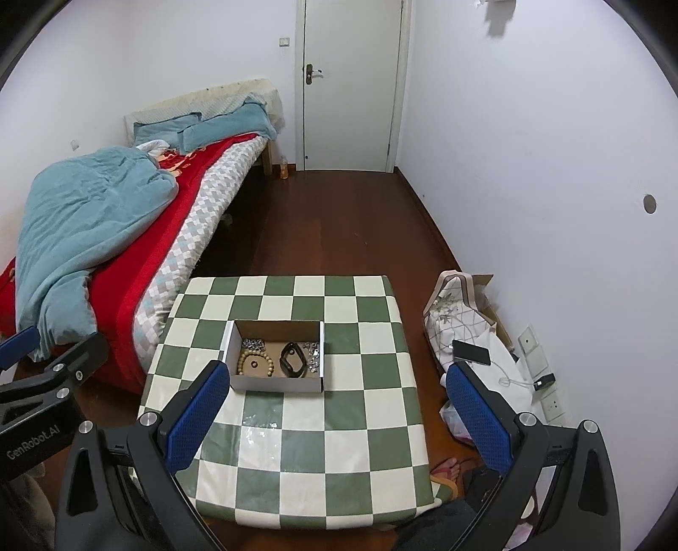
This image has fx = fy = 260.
Locate a green-and-white checked table with one point. -> (305, 457)
Where in the image can you see a phone? -> (470, 352)
Say the depth of the point at (248, 420). -> Approximately 40.9 centimetres
Distance between the shallow cardboard box at (276, 385) and the point at (472, 129) please -> Approximately 134.5 centimetres
